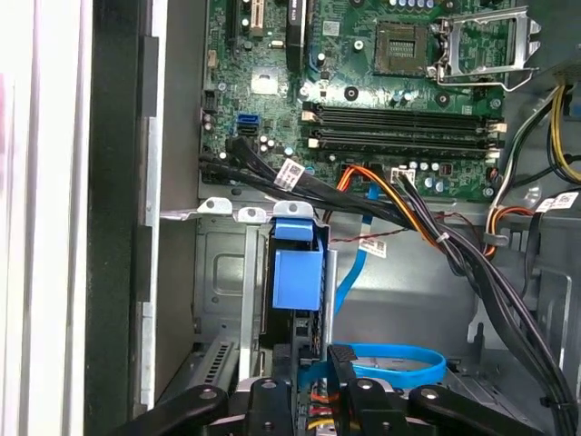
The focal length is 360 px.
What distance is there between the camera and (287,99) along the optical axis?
0.294 metres

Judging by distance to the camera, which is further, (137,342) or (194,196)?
(194,196)

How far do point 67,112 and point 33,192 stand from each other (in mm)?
78

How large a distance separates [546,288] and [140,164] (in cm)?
25.9

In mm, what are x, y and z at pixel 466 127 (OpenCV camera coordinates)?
(143, -76, 288)

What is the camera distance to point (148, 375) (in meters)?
0.153

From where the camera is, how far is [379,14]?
0.290 m

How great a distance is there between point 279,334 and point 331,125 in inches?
7.05

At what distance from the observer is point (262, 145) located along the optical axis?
0.953 feet

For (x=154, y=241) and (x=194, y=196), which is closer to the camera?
(x=154, y=241)

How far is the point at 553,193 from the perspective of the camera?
0.306 meters

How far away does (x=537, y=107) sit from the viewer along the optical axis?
0.985ft

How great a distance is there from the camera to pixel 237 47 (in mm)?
291

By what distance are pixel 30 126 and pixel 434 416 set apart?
0.372 metres

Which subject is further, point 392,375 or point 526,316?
point 526,316

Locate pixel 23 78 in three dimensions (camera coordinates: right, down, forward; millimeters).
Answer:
(-234, -126, 314)

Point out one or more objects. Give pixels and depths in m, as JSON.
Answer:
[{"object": "drive cage", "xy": [222, 273], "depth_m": 0.315}, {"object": "disk", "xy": [297, 277], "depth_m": 0.160}]

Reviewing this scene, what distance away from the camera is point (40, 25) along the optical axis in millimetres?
311
